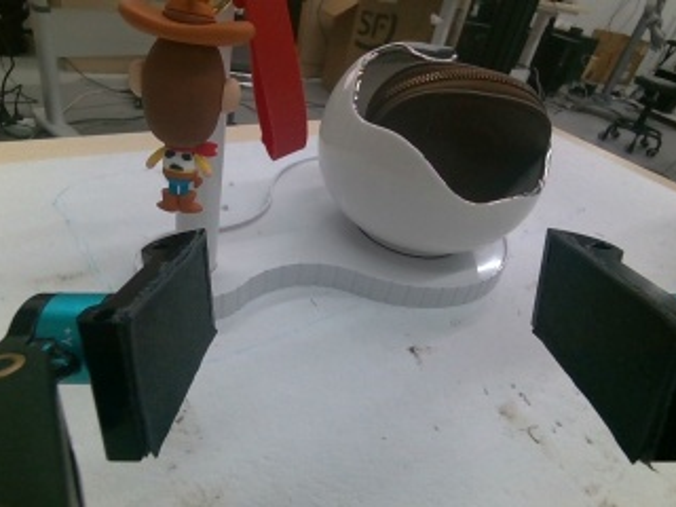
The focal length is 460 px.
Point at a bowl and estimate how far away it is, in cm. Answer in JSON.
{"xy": [415, 180], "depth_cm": 22.6}
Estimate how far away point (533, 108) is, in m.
0.244
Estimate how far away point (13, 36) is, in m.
2.174
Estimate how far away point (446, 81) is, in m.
0.234
